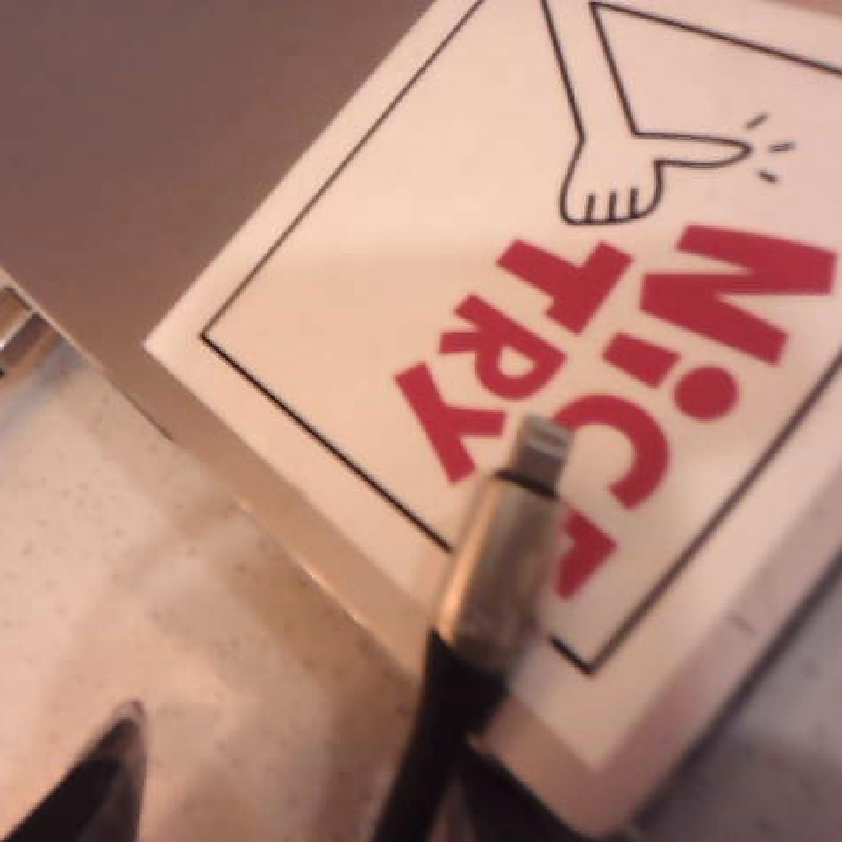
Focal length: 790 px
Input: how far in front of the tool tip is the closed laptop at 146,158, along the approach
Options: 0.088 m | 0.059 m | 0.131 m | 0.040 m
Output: 0.088 m
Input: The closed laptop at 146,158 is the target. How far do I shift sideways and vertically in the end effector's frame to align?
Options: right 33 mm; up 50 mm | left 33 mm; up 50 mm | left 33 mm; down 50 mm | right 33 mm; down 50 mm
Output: left 33 mm; up 50 mm
